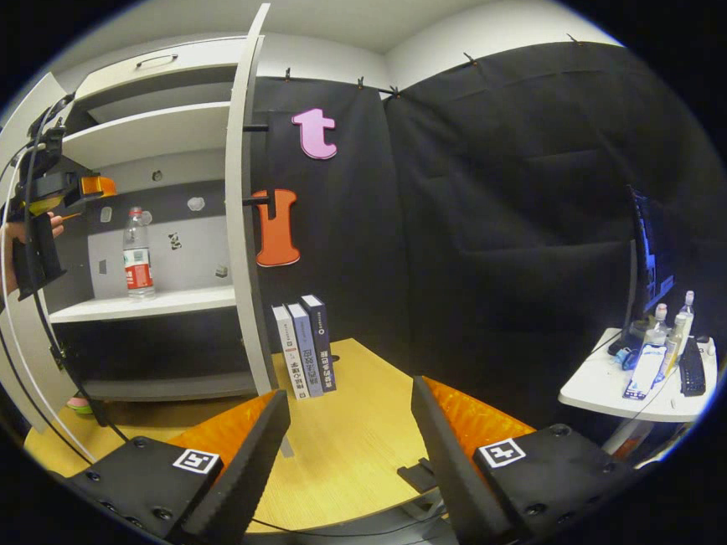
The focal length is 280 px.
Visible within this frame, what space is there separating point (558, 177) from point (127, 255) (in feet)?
4.145

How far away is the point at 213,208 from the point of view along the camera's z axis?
2.153ft

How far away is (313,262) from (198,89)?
80.2cm

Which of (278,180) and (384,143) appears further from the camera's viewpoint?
(384,143)

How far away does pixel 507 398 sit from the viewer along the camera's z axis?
3.106ft

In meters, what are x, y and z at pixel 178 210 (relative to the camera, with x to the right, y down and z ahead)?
(-0.517, -0.202, 0.605)

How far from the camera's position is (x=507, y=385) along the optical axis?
95.0 centimetres

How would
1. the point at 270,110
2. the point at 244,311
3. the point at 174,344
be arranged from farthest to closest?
the point at 270,110 → the point at 174,344 → the point at 244,311

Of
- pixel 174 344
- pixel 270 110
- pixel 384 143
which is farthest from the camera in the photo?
pixel 384 143

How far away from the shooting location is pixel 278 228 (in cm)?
91.9

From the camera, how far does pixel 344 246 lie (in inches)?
42.31

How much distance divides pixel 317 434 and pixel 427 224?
101.2 centimetres

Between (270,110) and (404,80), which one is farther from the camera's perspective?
(404,80)

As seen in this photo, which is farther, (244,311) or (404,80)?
(404,80)

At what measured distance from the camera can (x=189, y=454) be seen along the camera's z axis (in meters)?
0.058

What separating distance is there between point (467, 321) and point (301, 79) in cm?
147.7

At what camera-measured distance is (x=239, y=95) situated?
20.3cm

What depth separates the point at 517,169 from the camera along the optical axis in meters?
0.806

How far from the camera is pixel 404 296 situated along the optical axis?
124.1cm

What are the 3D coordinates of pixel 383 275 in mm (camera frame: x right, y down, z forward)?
(87, 17, 1171)

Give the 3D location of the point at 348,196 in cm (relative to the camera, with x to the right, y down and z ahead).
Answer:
(-6.1, -35.9, 106.6)

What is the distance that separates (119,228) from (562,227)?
1.399 meters

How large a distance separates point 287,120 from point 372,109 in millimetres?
468
